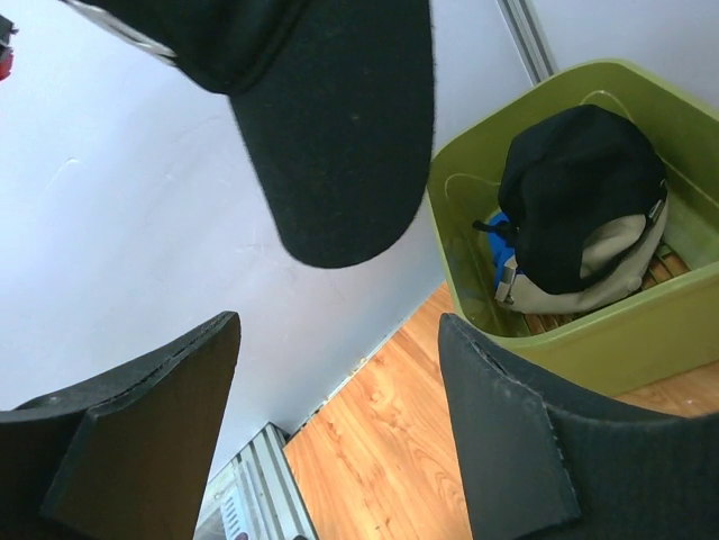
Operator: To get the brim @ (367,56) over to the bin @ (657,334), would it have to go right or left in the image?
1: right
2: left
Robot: 1: right
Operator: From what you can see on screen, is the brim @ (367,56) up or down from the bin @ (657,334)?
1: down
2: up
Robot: 2: up
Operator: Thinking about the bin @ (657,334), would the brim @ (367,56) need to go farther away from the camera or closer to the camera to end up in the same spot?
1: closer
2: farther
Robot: 2: farther
